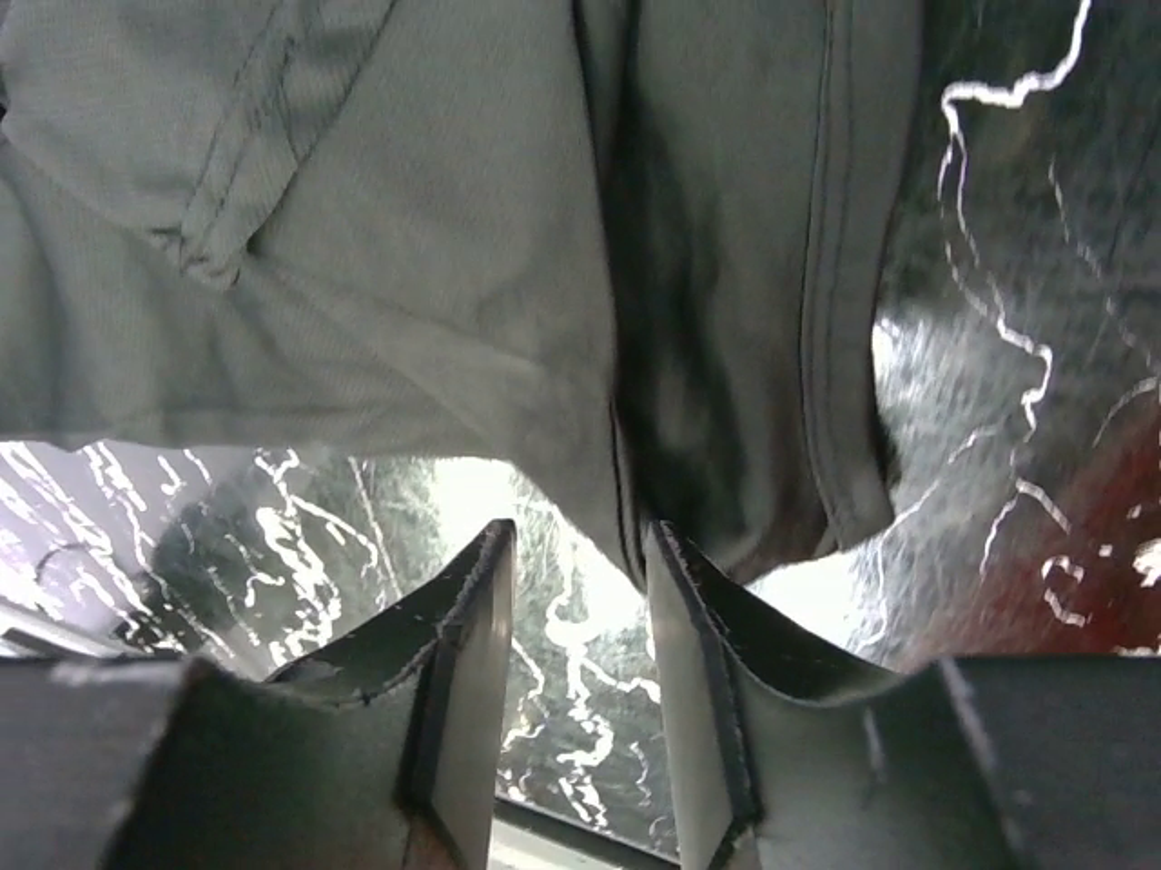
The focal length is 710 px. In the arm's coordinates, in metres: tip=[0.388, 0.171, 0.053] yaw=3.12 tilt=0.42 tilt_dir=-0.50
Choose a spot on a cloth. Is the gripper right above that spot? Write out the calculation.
Cloth: pixel (563, 240)
Where the gripper would land: (625, 452)
Offset right in the picture ≈ -0.015 m
Offset up in the picture ≈ 0.051 m
Picture right, in the arm's axes = (cos(yaw), sin(yaw)) = (cos(3.12), sin(3.12)) = (-1.000, 0.022)
Picture up, in the arm's axes = (-sin(yaw), cos(yaw)) = (-0.022, -1.000)
Move = offset right · picture right + offset up · picture up = -0.015 · (-1.000, 0.022) + 0.051 · (-0.022, -1.000) = (0.014, -0.051) m
Goal = tip + move = (0.388, 0.171) + (0.014, -0.051) = (0.402, 0.120) m
Distance to move = √(0.014² + (-0.051)²) = 0.053 m
Lined up (within 0.02 m)? 0.053 ≥ 0.02, so no
